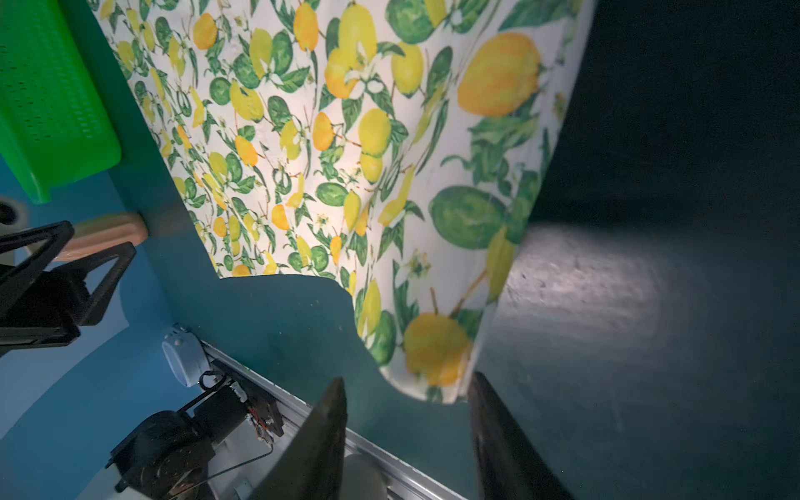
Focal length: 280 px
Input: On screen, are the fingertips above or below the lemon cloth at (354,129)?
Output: Below
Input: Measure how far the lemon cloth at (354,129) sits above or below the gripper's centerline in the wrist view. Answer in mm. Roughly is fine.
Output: 70 millimeters up
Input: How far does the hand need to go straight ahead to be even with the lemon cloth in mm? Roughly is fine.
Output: ~103 millimeters
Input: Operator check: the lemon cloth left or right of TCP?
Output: Left
